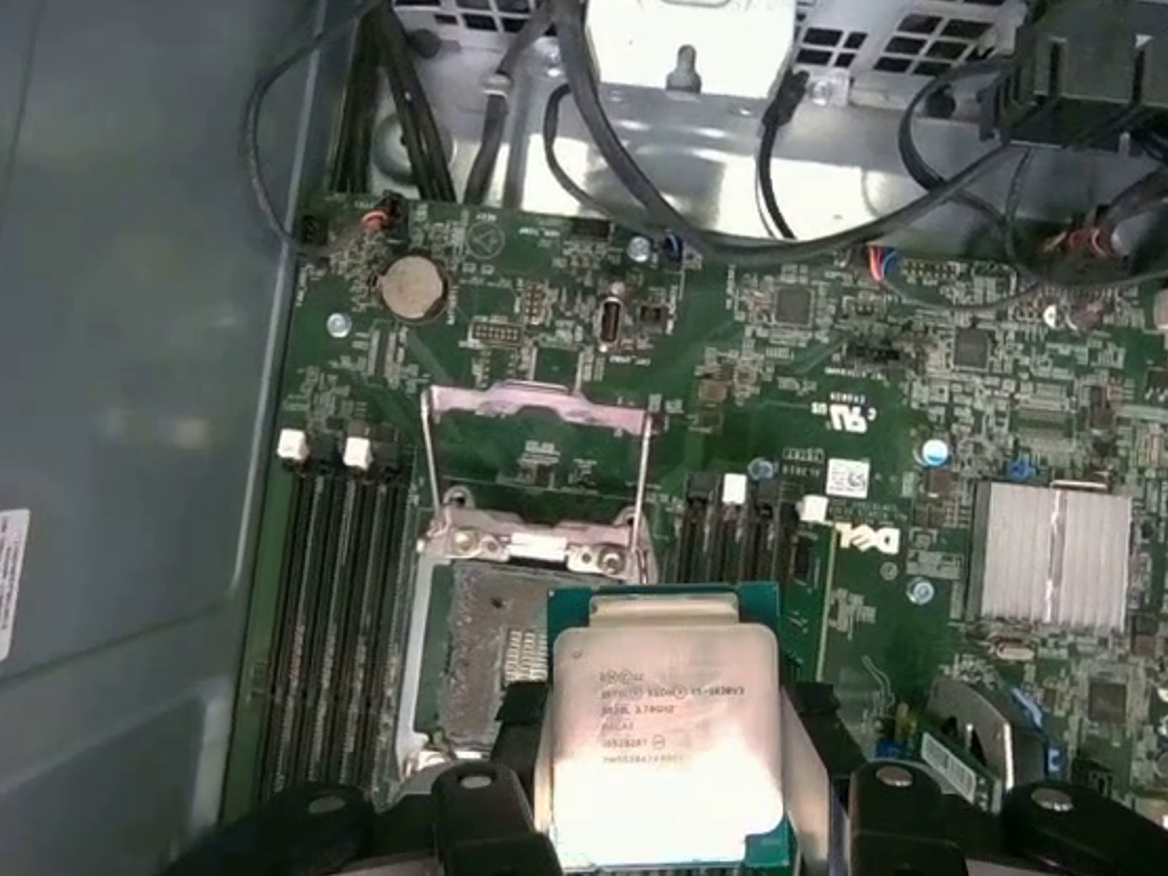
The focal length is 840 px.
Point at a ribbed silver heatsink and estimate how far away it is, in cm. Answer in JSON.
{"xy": [1051, 554], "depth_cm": 25.2}
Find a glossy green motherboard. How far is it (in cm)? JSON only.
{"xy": [836, 327], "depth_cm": 26.9}
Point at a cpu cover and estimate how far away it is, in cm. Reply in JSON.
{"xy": [600, 413], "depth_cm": 26.4}
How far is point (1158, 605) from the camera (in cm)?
26.0
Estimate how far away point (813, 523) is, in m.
0.249
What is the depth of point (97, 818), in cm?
20.5
